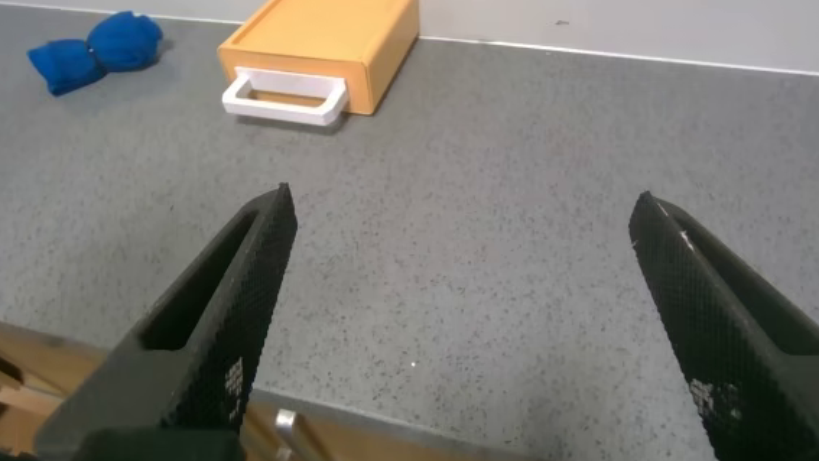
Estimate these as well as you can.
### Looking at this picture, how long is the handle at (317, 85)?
15.2 centimeters.

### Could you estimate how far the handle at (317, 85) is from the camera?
57.0 centimeters.

